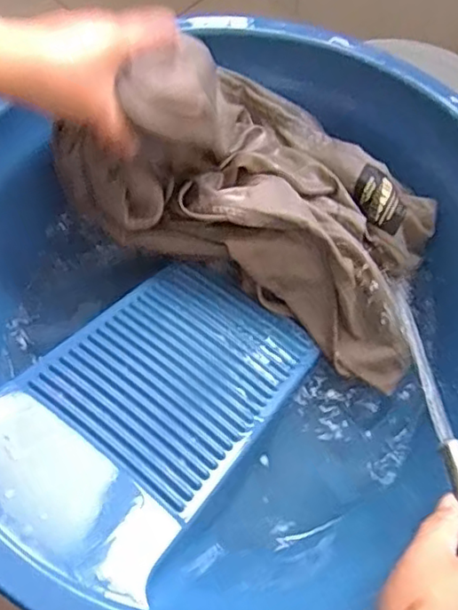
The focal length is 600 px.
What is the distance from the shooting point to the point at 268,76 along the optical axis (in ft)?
1.810

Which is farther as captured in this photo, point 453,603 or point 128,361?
point 128,361

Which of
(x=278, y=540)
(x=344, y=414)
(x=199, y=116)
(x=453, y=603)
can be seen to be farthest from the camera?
(x=344, y=414)

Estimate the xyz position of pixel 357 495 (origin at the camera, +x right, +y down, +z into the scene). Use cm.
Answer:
(10.2, 15.1, 48.2)

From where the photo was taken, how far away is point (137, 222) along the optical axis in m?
0.479

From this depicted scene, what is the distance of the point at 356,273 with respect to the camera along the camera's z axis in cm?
48.9

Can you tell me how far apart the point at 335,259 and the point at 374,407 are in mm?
132

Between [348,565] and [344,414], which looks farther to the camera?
[344,414]

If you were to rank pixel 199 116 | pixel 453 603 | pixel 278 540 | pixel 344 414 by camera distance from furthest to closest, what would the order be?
pixel 344 414 > pixel 278 540 > pixel 199 116 > pixel 453 603

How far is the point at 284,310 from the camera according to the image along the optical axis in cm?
52.4

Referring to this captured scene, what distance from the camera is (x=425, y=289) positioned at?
0.552 meters

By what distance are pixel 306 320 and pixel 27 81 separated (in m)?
0.289

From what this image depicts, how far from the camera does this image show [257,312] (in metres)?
0.523

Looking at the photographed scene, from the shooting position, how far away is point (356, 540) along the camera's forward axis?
45.9 cm

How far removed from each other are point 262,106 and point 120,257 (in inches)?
7.44

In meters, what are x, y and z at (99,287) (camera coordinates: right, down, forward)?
(-0.118, -0.016, 0.544)

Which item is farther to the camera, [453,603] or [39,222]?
[39,222]

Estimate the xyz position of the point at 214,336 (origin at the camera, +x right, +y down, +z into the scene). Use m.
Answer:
(-0.012, 0.025, 0.495)

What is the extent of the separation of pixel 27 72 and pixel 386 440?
0.389 m

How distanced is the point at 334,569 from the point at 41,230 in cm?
36.8

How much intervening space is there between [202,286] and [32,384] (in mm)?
173

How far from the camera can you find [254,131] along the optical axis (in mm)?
538

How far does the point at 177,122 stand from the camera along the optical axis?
413 mm
